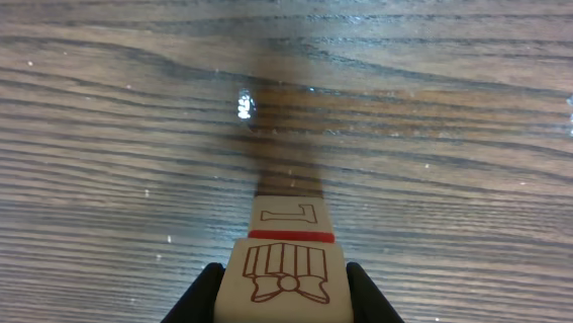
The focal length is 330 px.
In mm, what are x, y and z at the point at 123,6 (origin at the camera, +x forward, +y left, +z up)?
(116, 59, 56)

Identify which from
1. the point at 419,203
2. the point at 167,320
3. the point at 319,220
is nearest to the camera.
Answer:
the point at 167,320

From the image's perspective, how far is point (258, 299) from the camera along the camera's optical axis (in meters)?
0.074

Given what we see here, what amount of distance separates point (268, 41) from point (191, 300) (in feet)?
0.298

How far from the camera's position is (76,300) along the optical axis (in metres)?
0.149

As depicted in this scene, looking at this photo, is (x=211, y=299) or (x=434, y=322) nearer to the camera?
(x=211, y=299)

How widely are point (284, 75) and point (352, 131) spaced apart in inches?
1.34

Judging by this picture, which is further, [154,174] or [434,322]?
[434,322]

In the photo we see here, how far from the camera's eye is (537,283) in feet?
0.493

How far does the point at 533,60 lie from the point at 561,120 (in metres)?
0.027

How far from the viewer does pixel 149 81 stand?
124 millimetres

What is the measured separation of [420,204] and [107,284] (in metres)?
0.144

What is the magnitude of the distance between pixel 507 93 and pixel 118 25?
0.148 metres

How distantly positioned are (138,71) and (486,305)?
0.598 ft

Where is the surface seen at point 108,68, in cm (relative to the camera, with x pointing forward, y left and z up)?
(12.2, 6.7, 3.5)

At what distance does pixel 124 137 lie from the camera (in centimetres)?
12.9

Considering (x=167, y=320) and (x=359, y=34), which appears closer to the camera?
(x=167, y=320)

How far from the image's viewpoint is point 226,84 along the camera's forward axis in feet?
0.408

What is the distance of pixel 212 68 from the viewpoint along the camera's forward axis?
4.84 inches

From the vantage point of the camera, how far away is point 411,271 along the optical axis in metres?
0.148

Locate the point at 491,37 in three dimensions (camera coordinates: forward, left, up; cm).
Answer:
(12.2, -7.5, 4.5)

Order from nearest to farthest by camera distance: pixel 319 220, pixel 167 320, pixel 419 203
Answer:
1. pixel 167 320
2. pixel 319 220
3. pixel 419 203

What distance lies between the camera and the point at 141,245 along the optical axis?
5.59 inches
